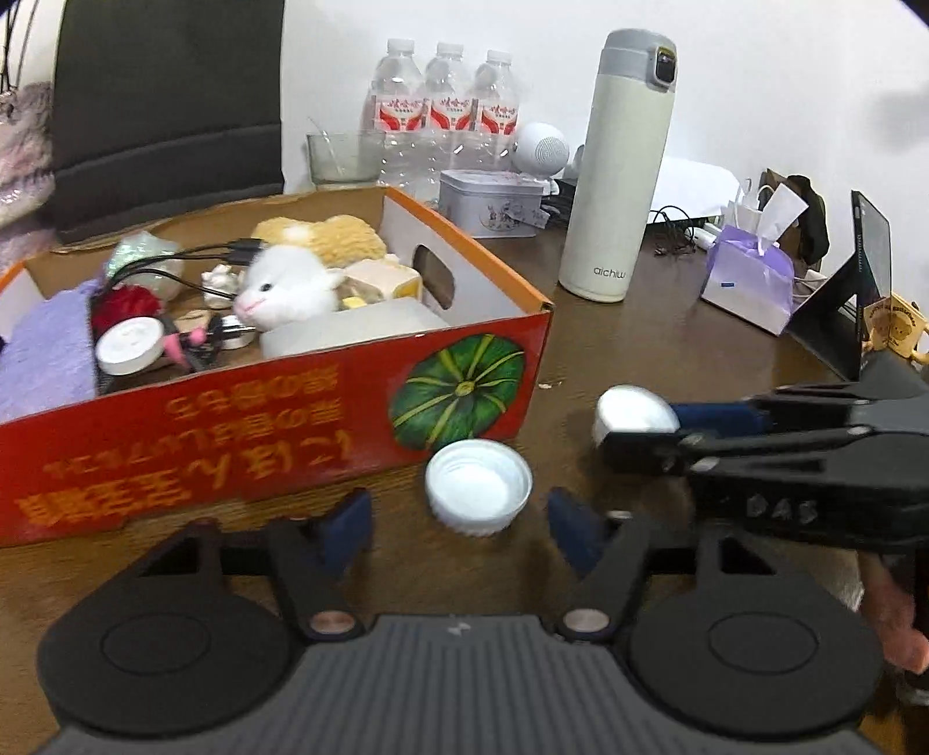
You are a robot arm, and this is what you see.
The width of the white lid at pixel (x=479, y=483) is 4.0 cm.
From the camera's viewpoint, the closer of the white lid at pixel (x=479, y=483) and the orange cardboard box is the orange cardboard box.
